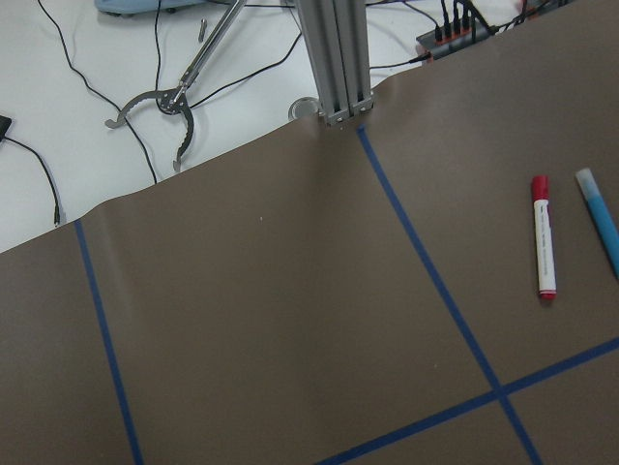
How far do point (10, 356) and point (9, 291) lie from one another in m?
0.087

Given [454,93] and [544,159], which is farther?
[454,93]

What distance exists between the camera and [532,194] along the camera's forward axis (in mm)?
523

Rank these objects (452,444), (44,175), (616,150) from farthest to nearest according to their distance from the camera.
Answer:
(44,175)
(616,150)
(452,444)

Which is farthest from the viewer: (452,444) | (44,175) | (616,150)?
(44,175)

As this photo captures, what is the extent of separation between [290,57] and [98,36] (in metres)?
0.387

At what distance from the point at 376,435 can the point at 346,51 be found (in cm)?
40.8

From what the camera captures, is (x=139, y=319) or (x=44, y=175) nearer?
(x=139, y=319)

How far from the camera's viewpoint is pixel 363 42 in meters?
0.470

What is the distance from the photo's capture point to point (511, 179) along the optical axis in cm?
53.4

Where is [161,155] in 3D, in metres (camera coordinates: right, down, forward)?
(-0.248, -0.132, 0.750)

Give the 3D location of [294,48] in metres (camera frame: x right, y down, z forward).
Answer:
(-0.026, -0.318, 0.770)

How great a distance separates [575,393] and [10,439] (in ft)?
2.138

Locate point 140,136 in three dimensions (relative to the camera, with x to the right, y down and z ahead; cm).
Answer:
(-28.9, -16.8, 76.8)

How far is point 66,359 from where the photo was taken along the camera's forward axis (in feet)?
1.845

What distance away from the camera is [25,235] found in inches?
29.29

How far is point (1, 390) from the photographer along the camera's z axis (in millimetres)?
565

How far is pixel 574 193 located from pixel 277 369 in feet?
1.309

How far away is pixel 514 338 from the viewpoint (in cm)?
48.4

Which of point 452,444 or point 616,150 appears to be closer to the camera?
point 452,444

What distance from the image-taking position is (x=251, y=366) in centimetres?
52.2

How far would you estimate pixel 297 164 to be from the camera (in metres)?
0.586

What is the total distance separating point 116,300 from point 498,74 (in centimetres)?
56.9
